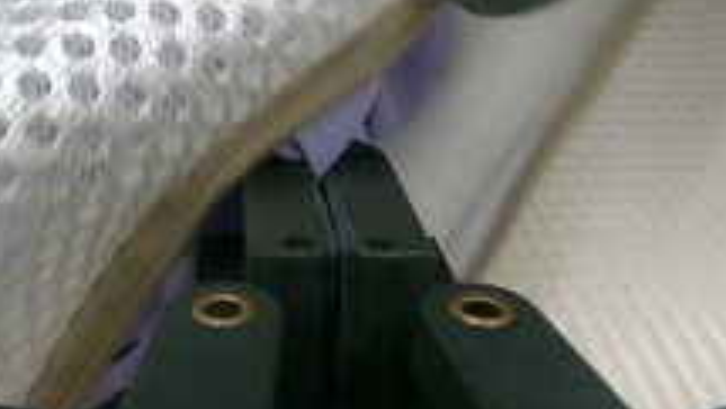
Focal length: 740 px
Work out how far the spot at pixel 663,309 is from the camera's viewpoint. (in mm) Return JSON.
=> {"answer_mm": 155}
please estimate depth for the spot at pixel 683,113
(in mm) Return JSON.
=> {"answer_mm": 184}
Find the distance between the spot at pixel 683,113 and the beige zipper near 150,255. (in mm) Return JSON.
=> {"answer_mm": 144}
Please tell me whether the spot at pixel 467,343 or the spot at pixel 275,96 is farther from the camera. Return JSON.
=> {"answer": "spot at pixel 275,96"}
Depth check: which is nearer the camera, the spot at pixel 322,373 or the spot at pixel 619,258? Return JSON.
=> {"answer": "spot at pixel 322,373"}
What depth would a depth sensor at the camera report for the beige zipper near 150,255 in mm? Return JSON.
=> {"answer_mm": 83}
Estimate the camera's range to the spot at pixel 194,167. (in mm) Return JSON.
=> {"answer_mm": 82}
